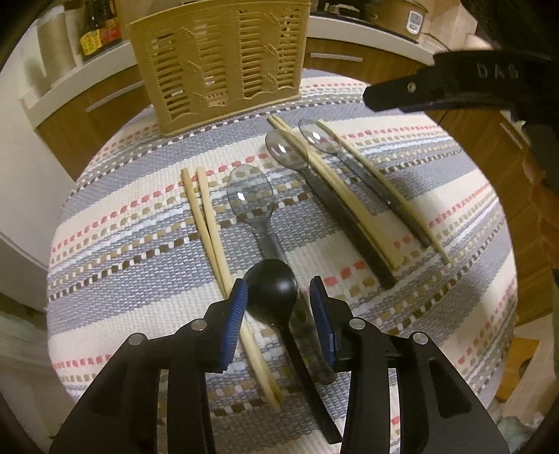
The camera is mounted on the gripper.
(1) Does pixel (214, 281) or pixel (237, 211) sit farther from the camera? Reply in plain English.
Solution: Of pixel (214, 281) and pixel (237, 211), the one farther from the camera is pixel (237, 211).
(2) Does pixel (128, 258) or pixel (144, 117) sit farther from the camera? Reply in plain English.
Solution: Of pixel (128, 258) and pixel (144, 117), the one farther from the camera is pixel (144, 117).
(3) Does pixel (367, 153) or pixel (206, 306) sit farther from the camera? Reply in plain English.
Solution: Of pixel (367, 153) and pixel (206, 306), the one farther from the camera is pixel (367, 153).
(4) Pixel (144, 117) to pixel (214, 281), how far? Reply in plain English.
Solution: Straight-line distance, pixel (144, 117) to pixel (214, 281): 0.262 m.
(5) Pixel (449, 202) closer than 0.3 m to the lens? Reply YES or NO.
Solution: YES
